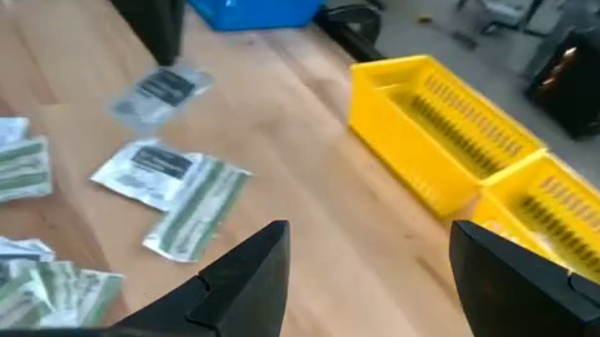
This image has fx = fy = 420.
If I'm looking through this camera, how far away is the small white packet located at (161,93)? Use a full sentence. The distance from the camera to the small white packet located at (161,93) comes out to 24.7 cm.
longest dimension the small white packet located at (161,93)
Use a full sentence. Measured along its longest side, the small white packet located at (161,93) is about 5.2 cm.
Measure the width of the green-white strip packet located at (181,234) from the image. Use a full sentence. The green-white strip packet located at (181,234) is roughly 3.2 cm across.
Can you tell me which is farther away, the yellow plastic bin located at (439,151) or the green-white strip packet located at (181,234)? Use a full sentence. Depth comparison of the yellow plastic bin located at (439,151) and the green-white strip packet located at (181,234): the farther is the yellow plastic bin.
